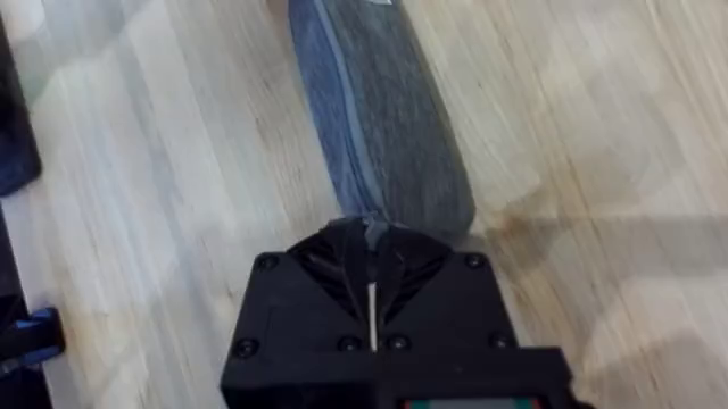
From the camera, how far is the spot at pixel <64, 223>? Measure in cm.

40.7 centimeters

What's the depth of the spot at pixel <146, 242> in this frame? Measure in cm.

37.4 centimeters

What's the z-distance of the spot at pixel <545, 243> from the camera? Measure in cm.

26.8 centimeters

